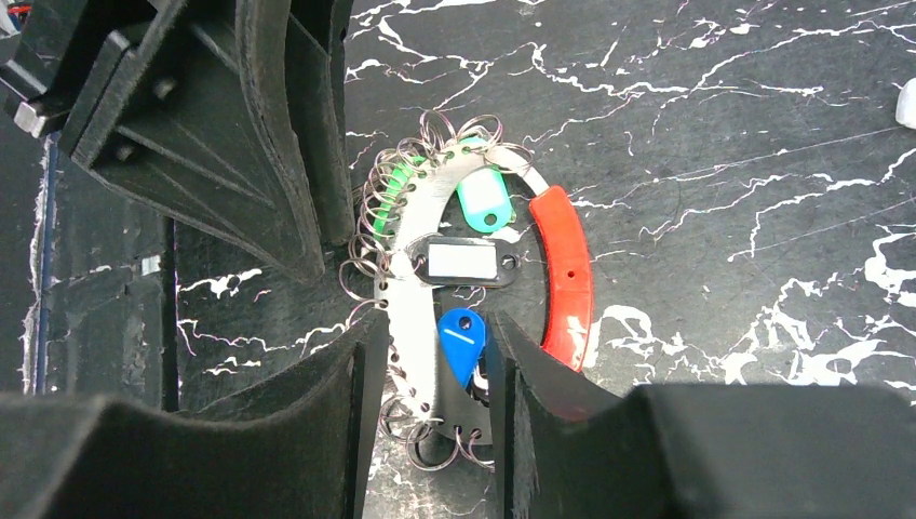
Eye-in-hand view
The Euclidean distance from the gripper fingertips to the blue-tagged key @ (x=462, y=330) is 5 cm.
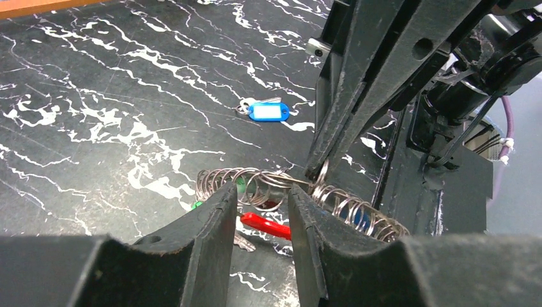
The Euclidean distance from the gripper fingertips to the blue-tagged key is 18 cm.
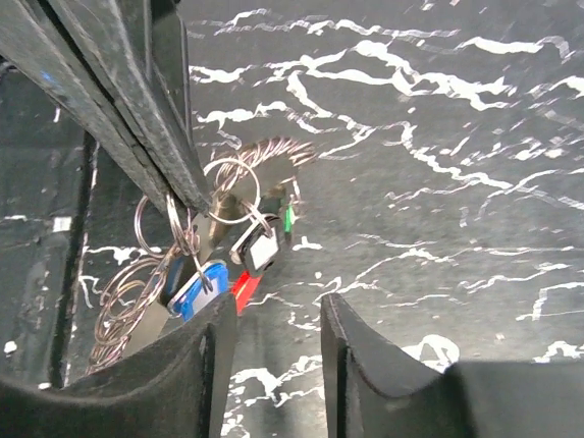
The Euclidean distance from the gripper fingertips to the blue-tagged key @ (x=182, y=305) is 3 cm.
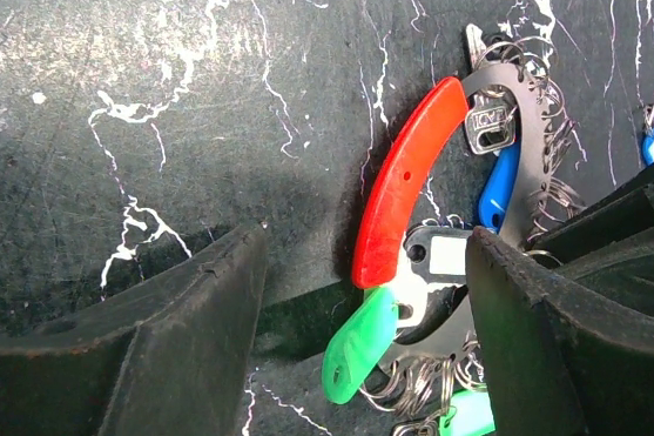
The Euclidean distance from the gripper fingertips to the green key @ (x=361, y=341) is 4 cm.
